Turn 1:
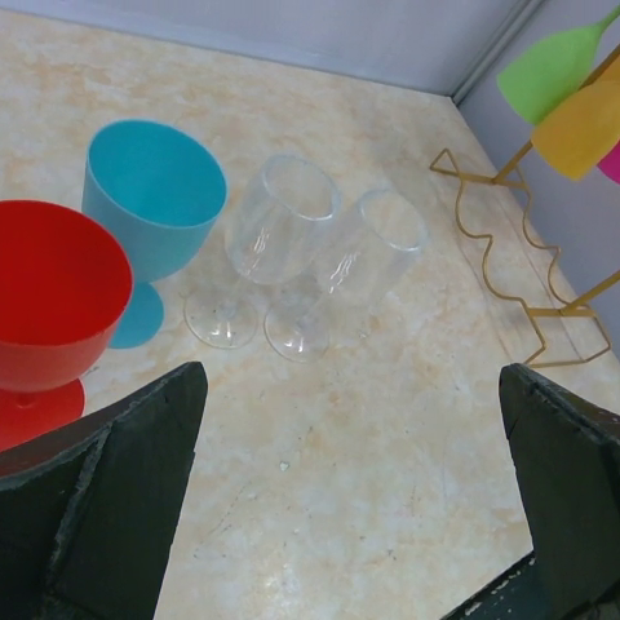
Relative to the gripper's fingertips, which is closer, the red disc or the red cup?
the red cup
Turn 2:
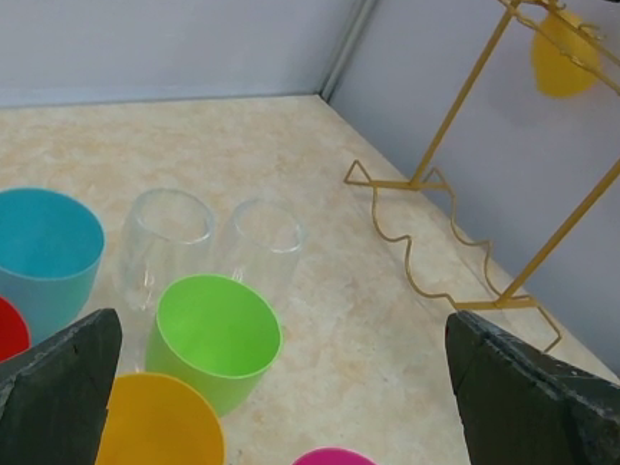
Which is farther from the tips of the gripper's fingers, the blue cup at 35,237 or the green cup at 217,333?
the blue cup
